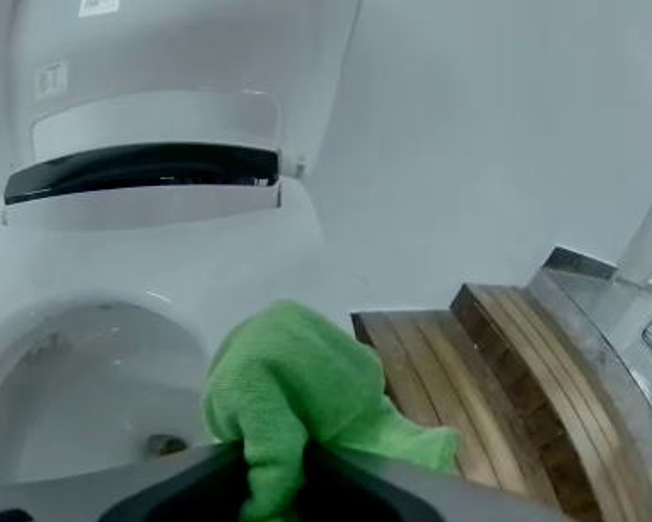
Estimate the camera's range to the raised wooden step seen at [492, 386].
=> approximately 23.2 inches
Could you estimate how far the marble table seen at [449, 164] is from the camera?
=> no marble table in view
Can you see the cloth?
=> yes
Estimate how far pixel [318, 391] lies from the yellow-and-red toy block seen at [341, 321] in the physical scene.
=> no yellow-and-red toy block visible
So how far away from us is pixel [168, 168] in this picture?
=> approximately 7.9 inches
